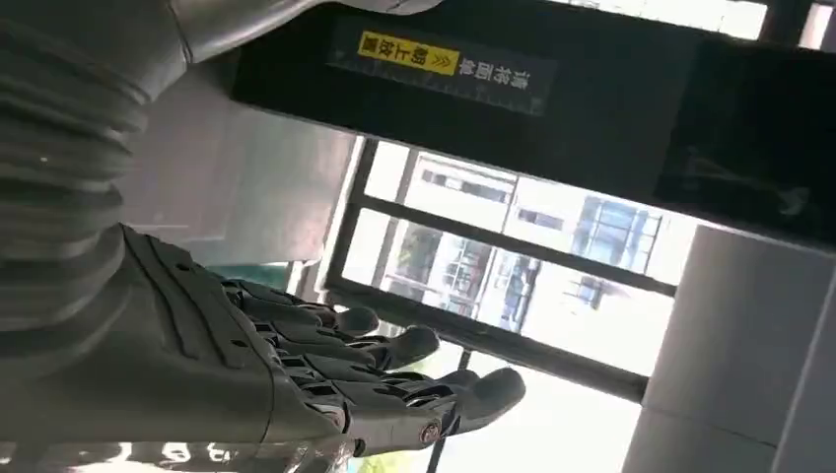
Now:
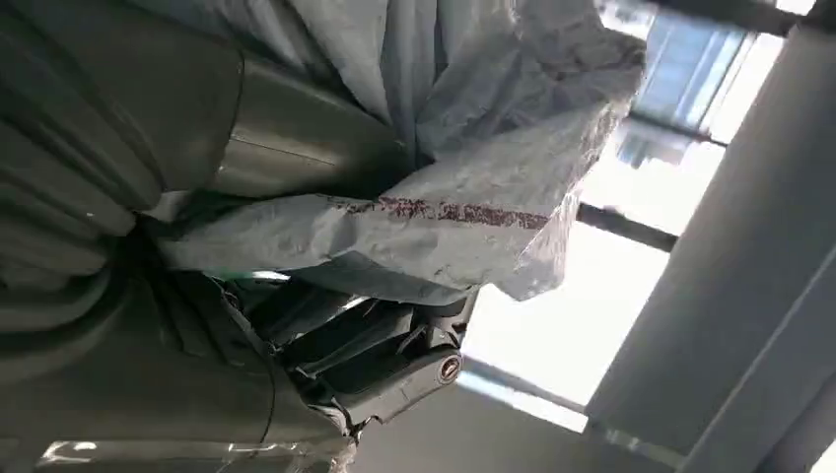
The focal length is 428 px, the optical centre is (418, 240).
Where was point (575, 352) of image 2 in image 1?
out of view
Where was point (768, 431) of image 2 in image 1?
out of view
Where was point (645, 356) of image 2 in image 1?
out of view
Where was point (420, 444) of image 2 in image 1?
out of view
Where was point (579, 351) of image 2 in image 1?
out of view
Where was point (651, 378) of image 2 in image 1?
out of view
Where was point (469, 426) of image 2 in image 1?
out of view
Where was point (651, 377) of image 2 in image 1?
out of view
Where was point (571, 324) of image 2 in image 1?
out of view
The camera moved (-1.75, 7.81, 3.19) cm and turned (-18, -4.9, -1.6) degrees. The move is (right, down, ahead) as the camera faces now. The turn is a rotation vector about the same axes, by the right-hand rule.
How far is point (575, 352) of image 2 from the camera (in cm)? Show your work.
In image 1: out of view, so can't triangulate
Depth ≈ 224.6 cm
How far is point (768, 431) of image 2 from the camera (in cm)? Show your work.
In image 1: out of view, so can't triangulate
Depth ≈ 184.7 cm
